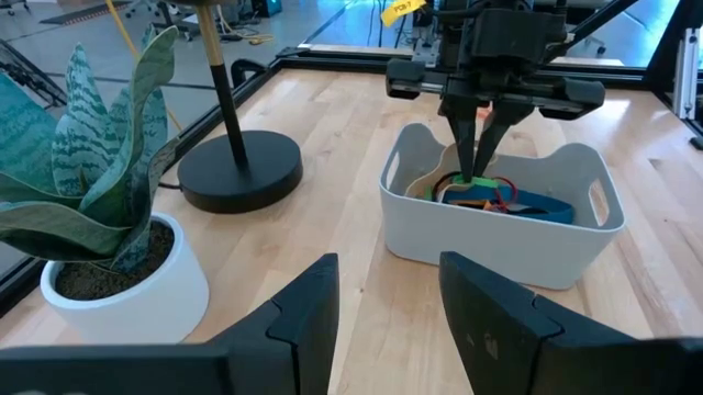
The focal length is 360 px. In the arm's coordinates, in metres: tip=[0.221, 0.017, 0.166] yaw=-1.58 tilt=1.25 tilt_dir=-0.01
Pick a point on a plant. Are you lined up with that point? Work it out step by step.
Plant: pixel (99, 209)
Where the gripper would land if lowered vertically: below the image
Offset right in the image ~ -0.159 m
Offset up in the image ~ 0.083 m
Image right, in the arm's axes = (cos(yaw), sin(yaw)) = (cos(-1.58), sin(-1.58)) = (-0.009, -1.000)
Image up, in the arm's axes = (-sin(yaw), cos(yaw)) = (1.000, -0.009)
Move = offset right * image right + offset up * image up = -0.159 * (-0.009, -1.000) + 0.083 * (1.000, -0.009) = (0.084, 0.158) m
Goal = tip + move = (0.221, 0.017) + (0.084, 0.158) = (0.305, 0.175) m
Length of the move = sqrt(0.084**2 + 0.158**2) = 0.179 m
Lined up (within 0.02 m)? 0.179 >= 0.02, so no
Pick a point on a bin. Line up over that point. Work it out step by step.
Bin: pixel (495, 224)
Where the gripper would land if lowered vertically: below the image
Offset right in the image ~ 0.103 m
Offset up in the image ~ 0.138 m
Image right, in the arm's axes = (cos(yaw), sin(yaw)) = (cos(-1.58), sin(-1.58)) = (-0.009, -1.000)
Image up, in the arm's axes = (-sin(yaw), cos(yaw)) = (1.000, -0.009)
Move = offset right * image right + offset up * image up = 0.103 * (-0.009, -1.000) + 0.138 * (1.000, -0.009) = (0.137, -0.104) m
Goal = tip + move = (0.221, 0.017) + (0.137, -0.104) = (0.358, -0.087) m
Length of the move = sqrt(0.137**2 + (-0.104)**2) = 0.172 m
Already lined up (within 0.02 m)? 0.172 >= 0.02, so no
